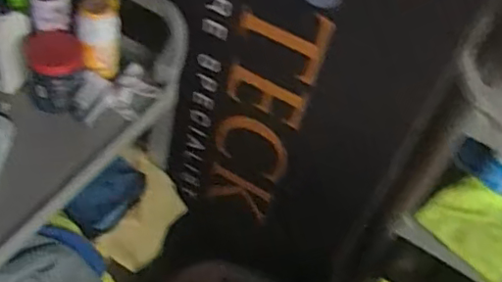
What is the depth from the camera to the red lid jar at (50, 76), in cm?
100.7
